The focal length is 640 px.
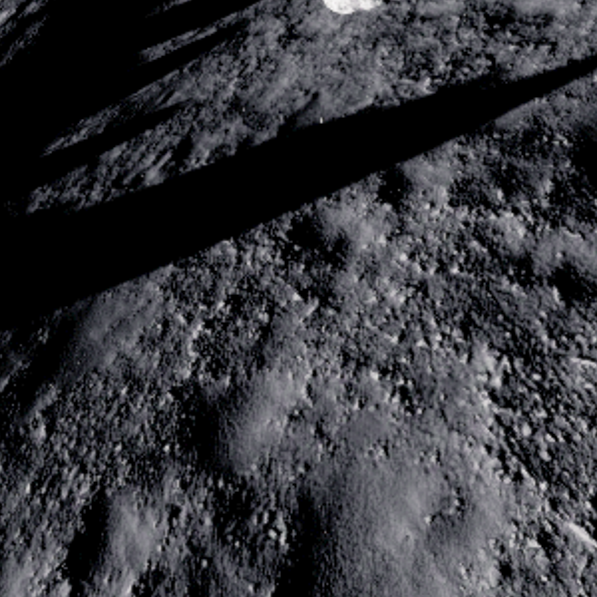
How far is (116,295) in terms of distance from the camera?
24.1 ft

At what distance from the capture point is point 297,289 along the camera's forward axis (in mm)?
6021

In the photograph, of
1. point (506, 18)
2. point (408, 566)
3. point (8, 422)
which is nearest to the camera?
point (408, 566)

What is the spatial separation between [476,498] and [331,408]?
130 cm

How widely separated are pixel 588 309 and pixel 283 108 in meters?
5.70

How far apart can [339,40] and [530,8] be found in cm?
313

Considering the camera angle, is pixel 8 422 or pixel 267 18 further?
pixel 267 18

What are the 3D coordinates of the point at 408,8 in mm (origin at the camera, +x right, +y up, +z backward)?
(1731, 4543, -9387)

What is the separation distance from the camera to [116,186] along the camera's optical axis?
9449 millimetres

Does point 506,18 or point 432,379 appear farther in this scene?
point 506,18

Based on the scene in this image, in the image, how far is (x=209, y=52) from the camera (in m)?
12.3

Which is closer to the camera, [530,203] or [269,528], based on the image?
[269,528]

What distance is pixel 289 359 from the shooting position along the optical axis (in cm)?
547

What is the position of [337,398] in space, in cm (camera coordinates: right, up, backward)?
(30, -73, -496)

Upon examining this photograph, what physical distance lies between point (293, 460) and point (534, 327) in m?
1.97

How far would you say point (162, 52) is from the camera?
538 inches

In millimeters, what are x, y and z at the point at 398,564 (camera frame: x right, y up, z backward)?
(594, -1516, -3953)

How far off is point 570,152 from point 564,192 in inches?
21.3

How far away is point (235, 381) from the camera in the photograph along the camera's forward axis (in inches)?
220

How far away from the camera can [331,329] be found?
5.47 meters

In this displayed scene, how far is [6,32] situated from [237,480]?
64.4ft

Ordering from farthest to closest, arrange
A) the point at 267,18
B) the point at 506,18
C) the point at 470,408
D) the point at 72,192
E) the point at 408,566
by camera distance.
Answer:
the point at 267,18 > the point at 72,192 > the point at 506,18 > the point at 470,408 > the point at 408,566

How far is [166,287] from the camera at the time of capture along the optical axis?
277 inches
